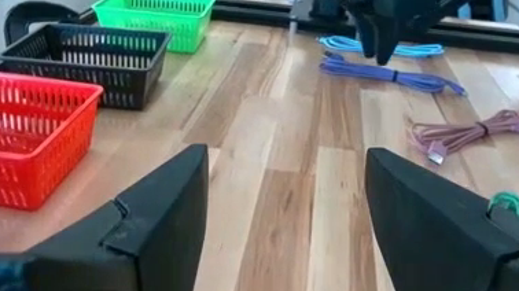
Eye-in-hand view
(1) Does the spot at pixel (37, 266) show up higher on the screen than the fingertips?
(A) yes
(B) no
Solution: B
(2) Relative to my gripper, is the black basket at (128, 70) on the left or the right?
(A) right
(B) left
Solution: B
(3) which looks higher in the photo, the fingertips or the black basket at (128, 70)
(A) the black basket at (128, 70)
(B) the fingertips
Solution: A
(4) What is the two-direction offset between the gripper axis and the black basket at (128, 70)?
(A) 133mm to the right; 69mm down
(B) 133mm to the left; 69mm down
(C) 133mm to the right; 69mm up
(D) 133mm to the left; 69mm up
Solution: B
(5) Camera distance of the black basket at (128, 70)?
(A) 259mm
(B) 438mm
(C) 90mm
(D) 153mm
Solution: B
